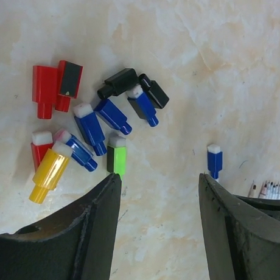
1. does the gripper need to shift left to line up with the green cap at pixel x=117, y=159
Yes.
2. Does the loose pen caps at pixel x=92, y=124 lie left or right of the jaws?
left
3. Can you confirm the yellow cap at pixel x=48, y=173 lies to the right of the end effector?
No.
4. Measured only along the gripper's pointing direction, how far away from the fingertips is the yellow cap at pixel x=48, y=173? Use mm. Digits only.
13
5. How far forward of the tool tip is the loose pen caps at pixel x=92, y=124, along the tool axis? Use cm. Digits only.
5.5
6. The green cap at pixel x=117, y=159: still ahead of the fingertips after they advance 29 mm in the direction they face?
Yes.
